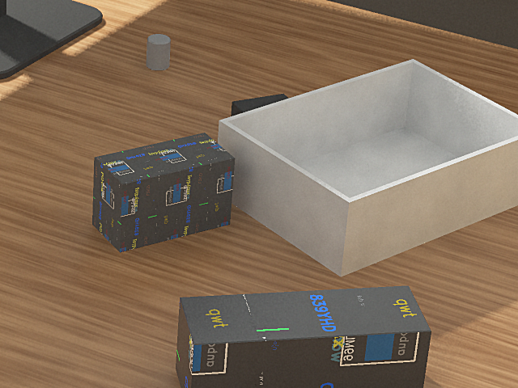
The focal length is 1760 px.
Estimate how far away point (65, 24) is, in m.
2.019
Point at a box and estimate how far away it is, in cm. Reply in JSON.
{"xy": [162, 191], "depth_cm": 161.1}
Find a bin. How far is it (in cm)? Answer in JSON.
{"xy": [369, 154], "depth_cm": 181.3}
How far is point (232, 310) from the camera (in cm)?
141.8
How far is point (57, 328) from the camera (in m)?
1.505
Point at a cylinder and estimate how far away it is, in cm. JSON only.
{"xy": [158, 52], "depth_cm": 194.1}
